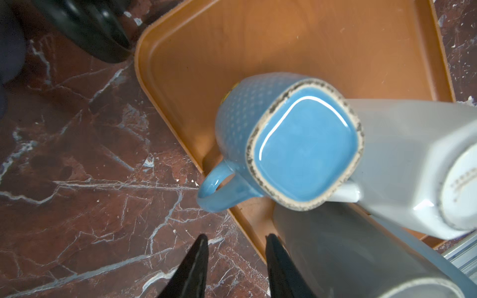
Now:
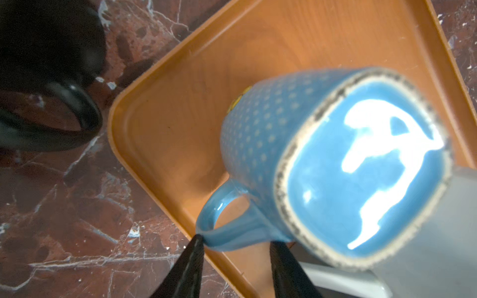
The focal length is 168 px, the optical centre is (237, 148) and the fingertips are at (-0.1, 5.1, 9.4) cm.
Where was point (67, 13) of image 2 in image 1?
out of view
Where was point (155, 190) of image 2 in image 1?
[172, 124]
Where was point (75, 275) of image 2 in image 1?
[94, 195]
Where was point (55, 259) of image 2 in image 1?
[77, 179]
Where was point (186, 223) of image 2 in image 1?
[197, 157]
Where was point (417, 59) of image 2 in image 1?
[410, 32]
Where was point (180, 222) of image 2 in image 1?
[194, 156]
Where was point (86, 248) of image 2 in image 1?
[105, 172]
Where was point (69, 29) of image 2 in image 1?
out of view
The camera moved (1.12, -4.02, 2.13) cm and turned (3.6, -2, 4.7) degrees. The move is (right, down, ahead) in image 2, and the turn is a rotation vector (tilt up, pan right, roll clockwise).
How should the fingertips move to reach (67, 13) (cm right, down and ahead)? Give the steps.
Same point in image 1: out of view, so can't triangulate
Estimated depth ≈ 9.9 cm
Right of the camera ≈ -10.1 cm
Down from the camera ≈ -7.5 cm
Offset = (right, down, depth) - fingertips = (-10.1, -7.5, 9.9) - (-0.1, 5.1, 9.4) = (-10.0, -12.6, 0.5) cm
Between the fingers? no
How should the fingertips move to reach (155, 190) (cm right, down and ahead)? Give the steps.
Same point in image 1: (172, 124)
Lens distortion: small
Without the rotation = (172, 124) rotated by (-3.6, 2, -4.7) degrees = (178, 140)
Parallax in y = 140 - 190 = -50 px
Pixels from centre = 140 - 148 = -8 px
Depth = (focal length · move down - pixels from centre · move ahead) / parallax = (168 · (-4.02) - (-8) · 2.13) / (-50) = (-675.36 - (-17.04)) / (-50) = -658.32 / (-50) = 13.2 cm
Right of the camera ≈ -6.5 cm
Down from the camera ≈ 3.1 cm
Offset = (right, down, depth) - fingertips = (-6.5, 3.1, 13.2) - (-0.1, 5.1, 9.4) = (-6.4, -2.0, 3.8) cm
Between the fingers? no
